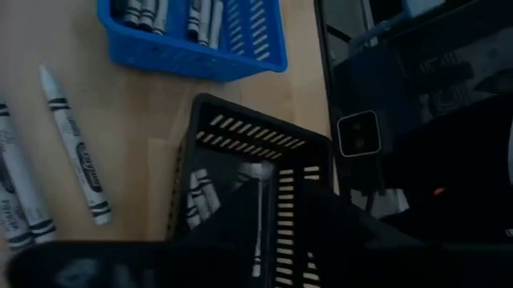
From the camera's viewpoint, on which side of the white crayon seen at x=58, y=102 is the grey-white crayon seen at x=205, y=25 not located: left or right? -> left
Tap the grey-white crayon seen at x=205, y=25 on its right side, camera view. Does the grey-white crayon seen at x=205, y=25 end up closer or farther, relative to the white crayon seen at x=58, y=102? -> closer
